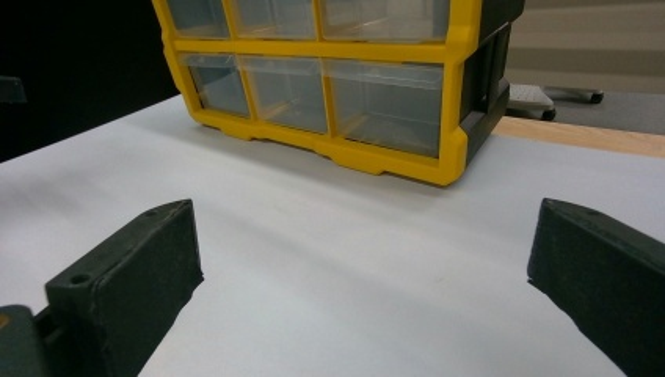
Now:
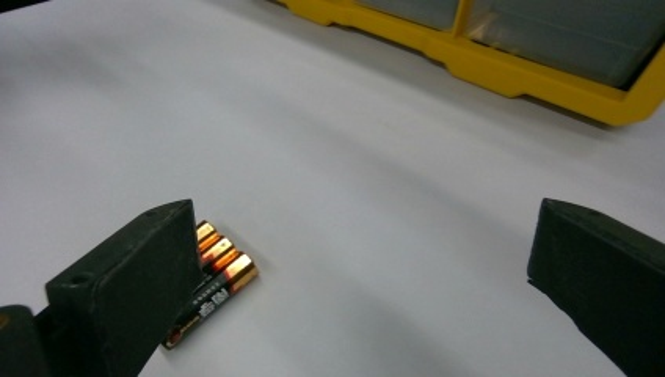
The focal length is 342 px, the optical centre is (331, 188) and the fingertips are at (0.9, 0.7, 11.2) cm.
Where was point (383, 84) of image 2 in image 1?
[283, 178]
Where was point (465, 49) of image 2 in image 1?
[338, 145]
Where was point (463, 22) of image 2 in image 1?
[334, 126]
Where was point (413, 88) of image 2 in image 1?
[305, 178]
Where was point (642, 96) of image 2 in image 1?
[446, 161]
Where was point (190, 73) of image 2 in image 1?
[137, 190]
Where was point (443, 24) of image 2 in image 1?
[322, 129]
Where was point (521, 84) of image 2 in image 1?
[380, 164]
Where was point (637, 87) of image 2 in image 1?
[441, 155]
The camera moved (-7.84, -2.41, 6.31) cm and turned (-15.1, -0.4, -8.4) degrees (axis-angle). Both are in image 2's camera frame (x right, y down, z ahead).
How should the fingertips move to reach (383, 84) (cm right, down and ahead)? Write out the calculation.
Same point in image 1: (283, 178)
Lens distortion: small
With the camera's turn undone = (283, 178) rotated by (15.1, 0.4, 8.4) degrees = (292, 78)
Shift in x = 292 - 383 = -91 px
Pixels from centre = 292 - 331 = -39 px
Depth = (focal length * move right - pixels from centre * move ahead) / shift = (342 * (-7.84) - (-39) * 6.31) / (-91) = (-2681.28 - (-246.09)) / (-91) = -2435.19 / (-91) = 26.8 cm
Right of the camera = (x - centre x) * depth / focal length = (383 - 331) * 26.8 / 342 = 4.1 cm
Down from the camera = (y - centre y) * depth / focal length = (84 - 188) * 26.8 / 342 = -8.1 cm
Offset = (right, down, depth) - fingertips = (4.1, -8.1, 26.8) - (0.9, 0.7, 11.2) = (3.2, -8.8, 15.6) cm
Between the fingers? no
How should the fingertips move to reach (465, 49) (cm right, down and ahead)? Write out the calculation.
Same point in image 1: (338, 145)
Lens distortion: small
With the camera's turn undone = (338, 145) rotated by (15.1, 0.4, 8.4) degrees = (355, 50)
Shift in x = 355 - 465 = -110 px
Pixels from centre = 355 - 331 = 24 px
Depth = (focal length * move right - pixels from centre * move ahead) / shift = (342 * (-7.84) - 24 * 6.31) / (-110) = (-2681.28 - 151.44) / (-110) = -2832.72 / (-110) = 25.8 cm
Right of the camera = (x - centre x) * depth / focal length = (465 - 331) * 25.8 / 342 = 10.1 cm
Down from the camera = (y - centre y) * depth / focal length = (49 - 188) * 25.8 / 342 = -10.5 cm
Offset = (right, down, depth) - fingertips = (10.1, -10.5, 25.8) - (0.9, 0.7, 11.2) = (9.2, -11.2, 14.6) cm
Between the fingers? no
